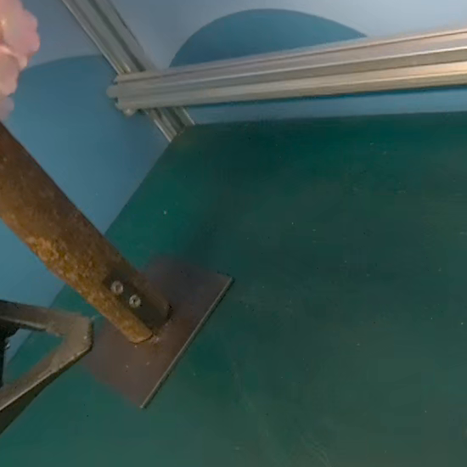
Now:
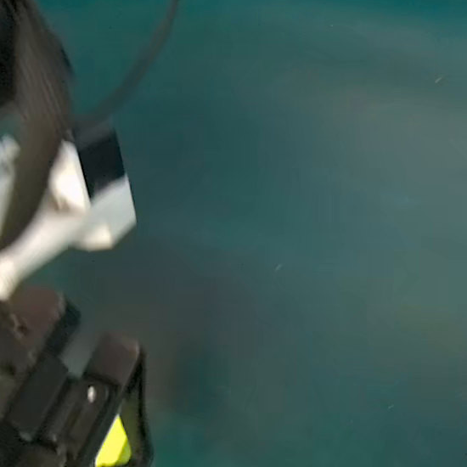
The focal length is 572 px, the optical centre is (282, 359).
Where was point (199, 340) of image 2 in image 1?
out of view
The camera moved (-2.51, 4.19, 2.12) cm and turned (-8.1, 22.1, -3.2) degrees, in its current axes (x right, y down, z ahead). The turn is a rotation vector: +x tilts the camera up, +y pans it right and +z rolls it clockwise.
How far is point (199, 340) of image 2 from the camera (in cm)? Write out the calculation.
Match in image 1: out of view, so can't triangulate
Estimated depth ≈ 34.0 cm
